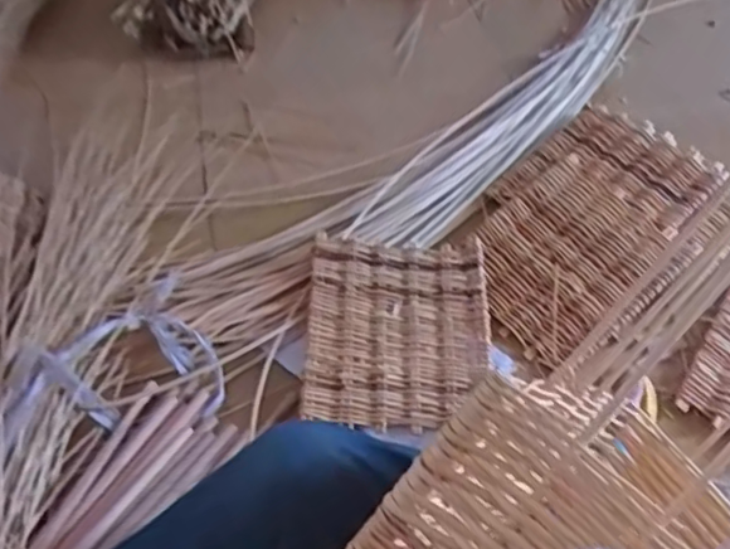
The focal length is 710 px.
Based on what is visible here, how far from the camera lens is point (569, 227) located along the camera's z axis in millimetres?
1081

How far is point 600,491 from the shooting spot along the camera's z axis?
1.195 ft

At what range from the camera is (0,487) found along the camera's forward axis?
0.83 metres

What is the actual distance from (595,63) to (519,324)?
59.0 cm

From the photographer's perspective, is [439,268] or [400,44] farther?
[400,44]

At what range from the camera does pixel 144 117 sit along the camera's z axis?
1295mm

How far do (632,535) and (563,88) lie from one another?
104.7 cm

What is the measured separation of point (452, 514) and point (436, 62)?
1150 millimetres

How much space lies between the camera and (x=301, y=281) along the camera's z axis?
1.03m

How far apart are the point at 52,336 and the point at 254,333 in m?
0.26

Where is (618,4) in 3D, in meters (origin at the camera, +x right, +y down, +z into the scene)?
(0.507, -0.540, 1.426)

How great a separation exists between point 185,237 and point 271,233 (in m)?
0.13

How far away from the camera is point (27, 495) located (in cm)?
82.8

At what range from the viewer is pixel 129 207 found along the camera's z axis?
113.8 centimetres

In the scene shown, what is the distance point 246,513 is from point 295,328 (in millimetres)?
518

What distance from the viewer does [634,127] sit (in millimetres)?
1202

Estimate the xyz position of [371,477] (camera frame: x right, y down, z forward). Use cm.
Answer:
(0.5, 15.1, 52.9)

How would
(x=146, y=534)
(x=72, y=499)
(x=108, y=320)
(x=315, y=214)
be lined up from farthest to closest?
(x=315, y=214) > (x=108, y=320) > (x=72, y=499) > (x=146, y=534)

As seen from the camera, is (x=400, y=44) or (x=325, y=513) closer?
(x=325, y=513)

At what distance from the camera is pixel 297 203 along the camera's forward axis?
3.694 feet

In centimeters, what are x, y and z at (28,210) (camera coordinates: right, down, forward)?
(-49.9, -9.4, 105.8)

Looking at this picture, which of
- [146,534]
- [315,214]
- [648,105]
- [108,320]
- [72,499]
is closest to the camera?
[146,534]
